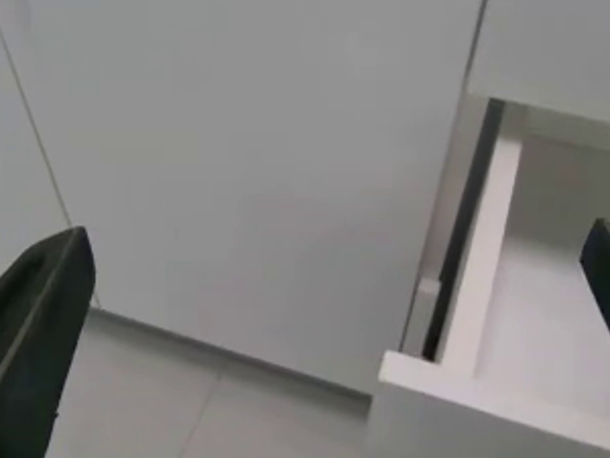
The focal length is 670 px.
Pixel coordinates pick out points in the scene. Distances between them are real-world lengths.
Say how far the spot at (369, 247) is from the spot at (224, 62).

0.199 m

Is the spot at (369, 247) out past 0.78 m from the camera?

no

Tell me the distance from the viewpoint to the spot at (468, 133).

0.468 m

